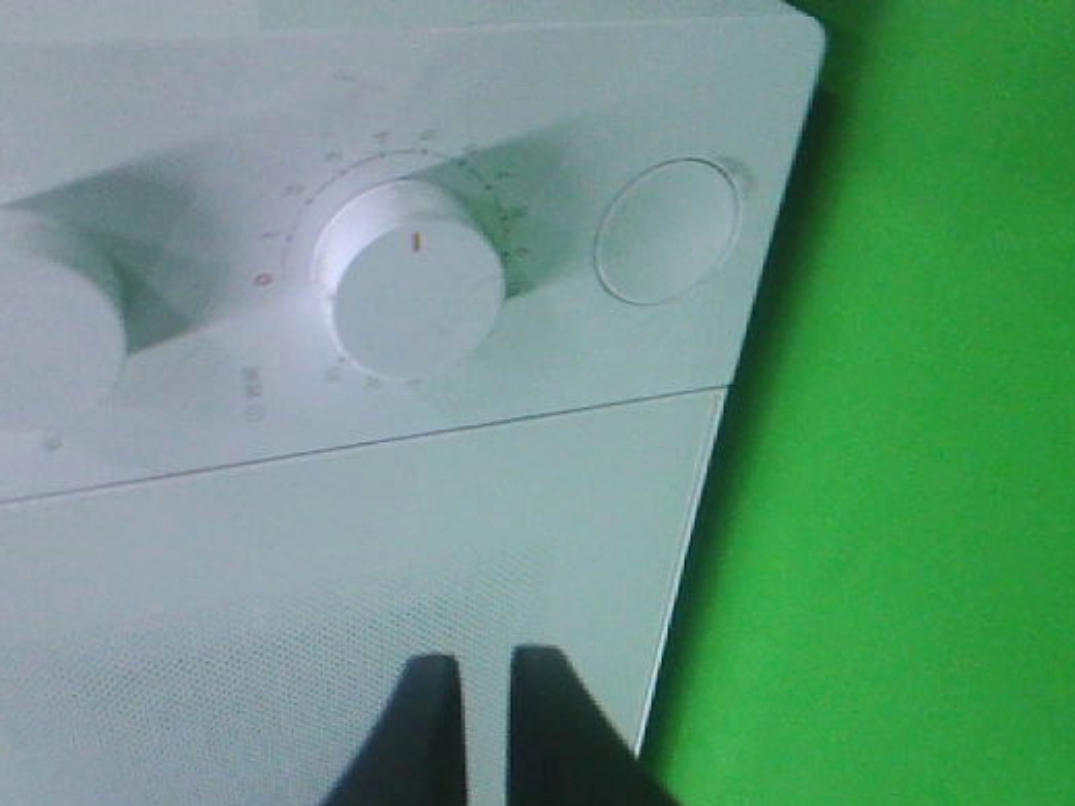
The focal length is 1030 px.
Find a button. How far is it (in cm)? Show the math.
Pixel: (666, 232)
Endpoints: (600, 276), (734, 186)
Size in the image = √((734 − 600)² + (276 − 186)²) = 161 px
Actual size ≈ 3.4 cm
Depth = focal length × actual size ÷ size in the image = 1030 × 3.4 ÷ 161 = 21.8 cm
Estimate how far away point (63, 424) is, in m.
0.197
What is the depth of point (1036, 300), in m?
0.184
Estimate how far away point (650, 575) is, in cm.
29.6
